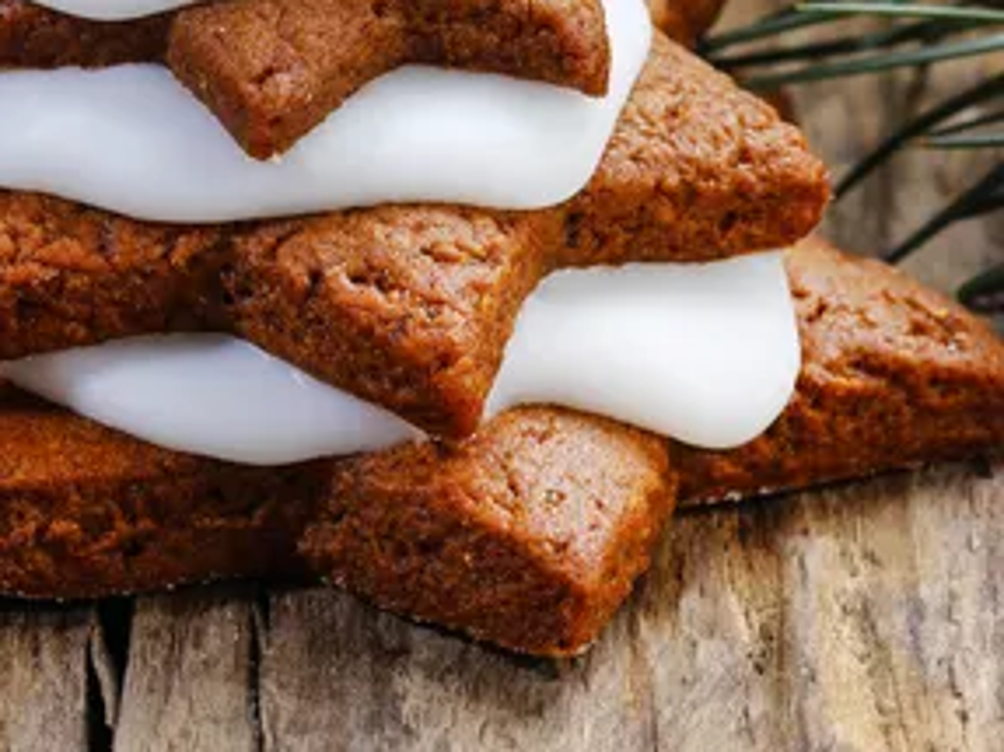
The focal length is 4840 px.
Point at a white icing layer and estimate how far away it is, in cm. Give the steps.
Pixel: (554, 355)
Edge pixels: (15, 382), (799, 341)
Apparent size = √((799 − 15)² + (382 − 341)²) = 785 px
Actual size ≈ 5.8 cm
Depth = focal length × actual size / apparent size = 4840 × 5.8 / 785 = 35.8 cm
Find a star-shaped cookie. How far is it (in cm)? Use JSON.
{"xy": [376, 257], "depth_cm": 34.4}
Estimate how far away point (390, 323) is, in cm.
34.0
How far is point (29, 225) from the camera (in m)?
0.351
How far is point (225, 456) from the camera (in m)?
0.354
